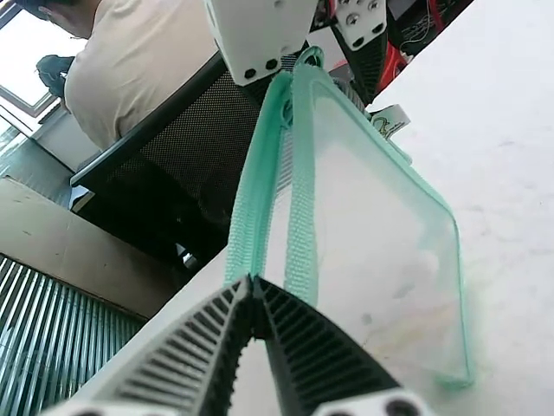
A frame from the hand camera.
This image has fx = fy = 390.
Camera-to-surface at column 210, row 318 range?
The distance between the camera and the surface at column 210, row 318 comes out to 10.2 cm.
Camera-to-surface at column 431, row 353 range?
The distance between the camera and the surface at column 431, row 353 comes out to 24.3 cm.
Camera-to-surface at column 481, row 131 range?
The distance between the camera and the surface at column 481, row 131 comes out to 30.7 cm.
